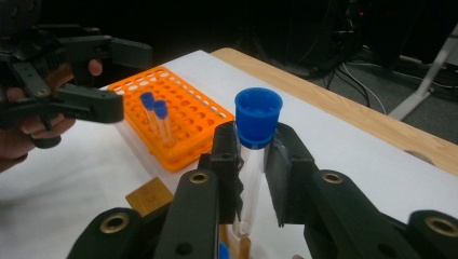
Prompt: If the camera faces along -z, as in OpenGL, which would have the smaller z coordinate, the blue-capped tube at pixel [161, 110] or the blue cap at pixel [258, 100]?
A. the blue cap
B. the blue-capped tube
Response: B

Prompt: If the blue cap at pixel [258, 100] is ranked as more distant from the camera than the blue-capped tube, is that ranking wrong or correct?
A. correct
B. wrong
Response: B

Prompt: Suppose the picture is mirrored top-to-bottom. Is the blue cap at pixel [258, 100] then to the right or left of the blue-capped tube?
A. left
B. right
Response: B

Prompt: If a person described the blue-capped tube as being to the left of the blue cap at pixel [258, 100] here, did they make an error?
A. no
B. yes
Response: A

